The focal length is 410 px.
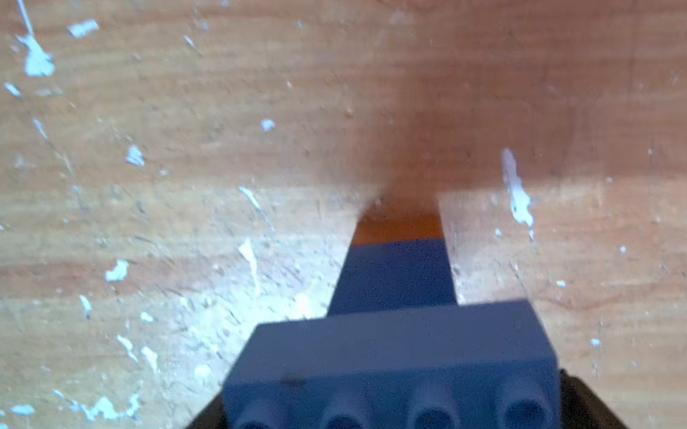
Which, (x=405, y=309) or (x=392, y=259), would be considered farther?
(x=392, y=259)

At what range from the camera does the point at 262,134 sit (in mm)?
150

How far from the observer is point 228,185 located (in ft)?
0.517

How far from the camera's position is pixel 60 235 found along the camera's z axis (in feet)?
0.573

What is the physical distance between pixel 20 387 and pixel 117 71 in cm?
13.3

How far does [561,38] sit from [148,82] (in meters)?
0.143

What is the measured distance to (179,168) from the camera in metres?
0.159

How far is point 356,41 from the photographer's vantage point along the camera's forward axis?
0.135 meters

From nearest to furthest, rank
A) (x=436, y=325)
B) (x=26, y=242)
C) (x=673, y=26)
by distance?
(x=436, y=325) → (x=673, y=26) → (x=26, y=242)

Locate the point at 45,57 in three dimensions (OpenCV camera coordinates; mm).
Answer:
(-102, -52, 155)

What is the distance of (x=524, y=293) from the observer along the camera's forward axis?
151mm

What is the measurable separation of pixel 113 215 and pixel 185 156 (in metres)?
0.036

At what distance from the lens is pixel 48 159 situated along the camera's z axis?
0.166 meters

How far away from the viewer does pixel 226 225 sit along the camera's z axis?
0.163 metres

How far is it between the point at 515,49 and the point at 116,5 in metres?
0.136

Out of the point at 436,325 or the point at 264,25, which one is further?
the point at 264,25

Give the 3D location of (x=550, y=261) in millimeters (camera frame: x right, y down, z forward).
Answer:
(78, 16, 146)

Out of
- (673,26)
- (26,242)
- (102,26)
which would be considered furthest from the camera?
(26,242)

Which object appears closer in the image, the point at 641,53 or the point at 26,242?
the point at 641,53

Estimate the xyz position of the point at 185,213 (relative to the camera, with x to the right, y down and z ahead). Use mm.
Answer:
(-57, -1, 164)

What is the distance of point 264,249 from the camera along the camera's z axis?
16.3cm

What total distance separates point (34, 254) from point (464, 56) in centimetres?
17.7

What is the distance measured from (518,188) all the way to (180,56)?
4.98 inches
